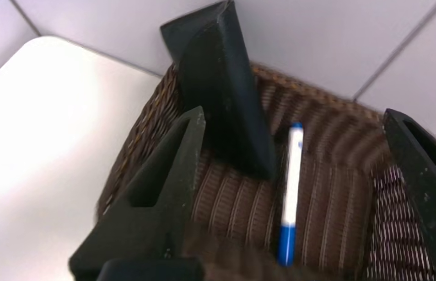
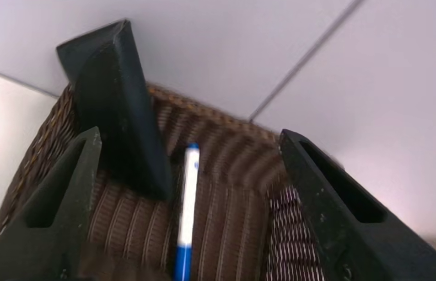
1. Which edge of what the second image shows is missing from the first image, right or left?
right
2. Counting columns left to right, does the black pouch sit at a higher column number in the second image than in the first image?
no
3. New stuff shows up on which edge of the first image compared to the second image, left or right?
left
